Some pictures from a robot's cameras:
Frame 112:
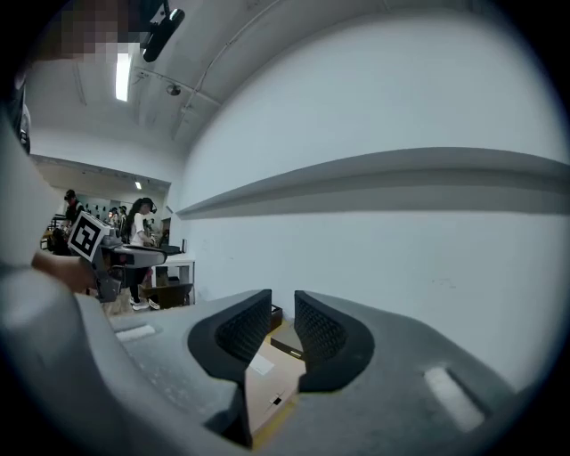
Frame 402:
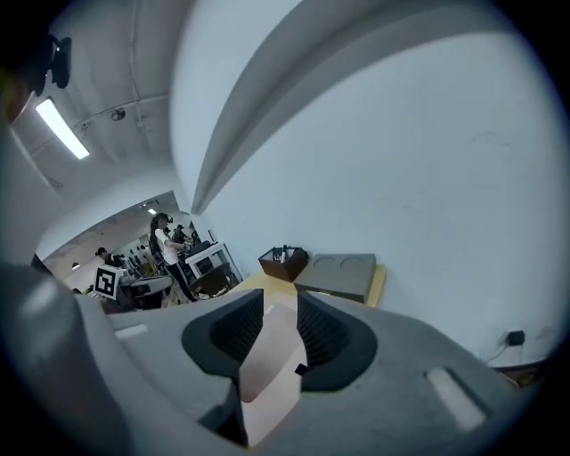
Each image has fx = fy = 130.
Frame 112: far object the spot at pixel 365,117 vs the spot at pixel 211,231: the spot at pixel 211,231
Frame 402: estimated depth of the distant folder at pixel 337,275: 0.40 m
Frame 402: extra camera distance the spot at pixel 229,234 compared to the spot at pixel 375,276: 1.14 m
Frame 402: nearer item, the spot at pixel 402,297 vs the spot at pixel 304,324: the spot at pixel 304,324
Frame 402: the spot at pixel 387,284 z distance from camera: 0.41 m
